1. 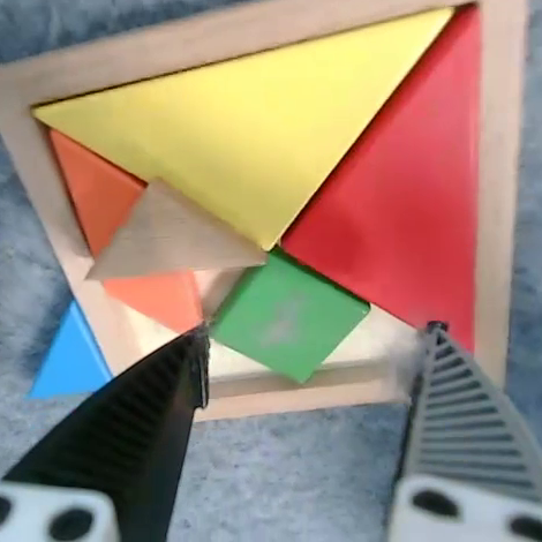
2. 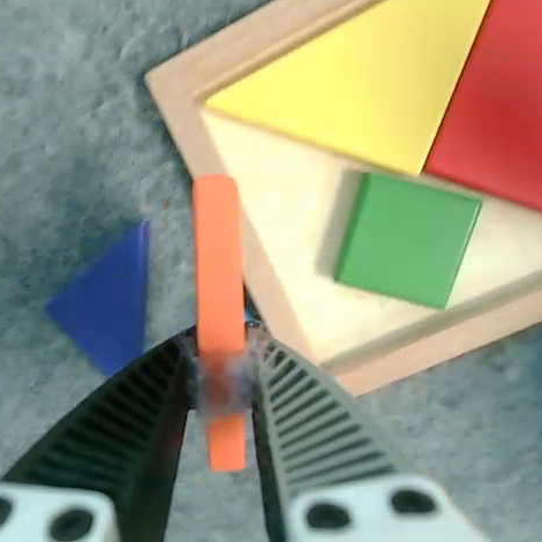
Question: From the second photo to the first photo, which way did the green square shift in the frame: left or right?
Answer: Left

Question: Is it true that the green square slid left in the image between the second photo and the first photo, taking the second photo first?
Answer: Yes

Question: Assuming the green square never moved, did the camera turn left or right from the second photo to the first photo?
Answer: Right

